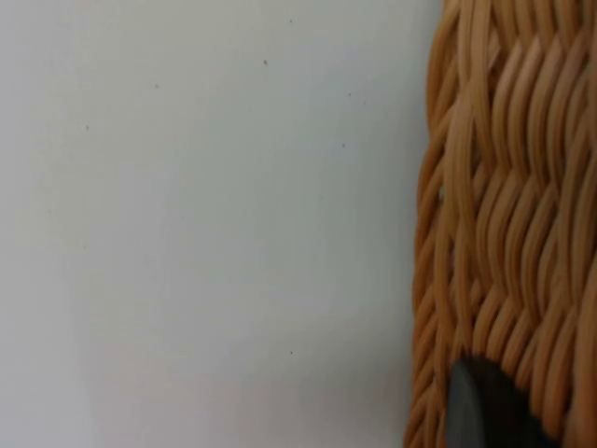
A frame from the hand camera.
Query: Compared with the surface at (121,49), is the surface at (363,23) farther from the camera? (yes/no)
Result: Yes.
Query: Compared with the surface at (22,162), is the surface at (345,274) farther from the camera? (yes/no)
Result: Yes.
Query: Compared with the surface at (178,296), is the surface at (56,151) farther from the camera? (yes/no)
Result: No.
